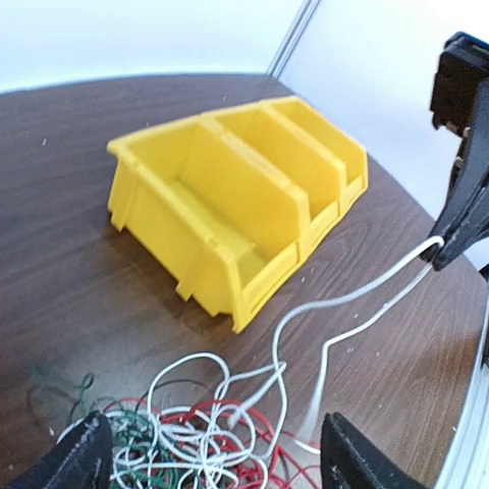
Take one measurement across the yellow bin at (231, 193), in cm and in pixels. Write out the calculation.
Real size ≈ 18.9 cm
Edge pixels: (164, 124), (309, 256)
Size in pixels = √((309 − 164)² + (256 − 124)²) = 196 px
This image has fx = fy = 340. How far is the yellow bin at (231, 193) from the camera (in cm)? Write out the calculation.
Depth = focal length × real size ÷ size in pixels = 340 × 18.9 ÷ 196 = 32.8 cm
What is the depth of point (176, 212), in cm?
24.2
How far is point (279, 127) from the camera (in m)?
0.405
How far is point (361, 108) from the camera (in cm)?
69.5
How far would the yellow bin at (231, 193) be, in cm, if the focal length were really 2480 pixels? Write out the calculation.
Depth = focal length × real size ÷ size in pixels = 2480 × 18.9 ÷ 196 = 239.1 cm
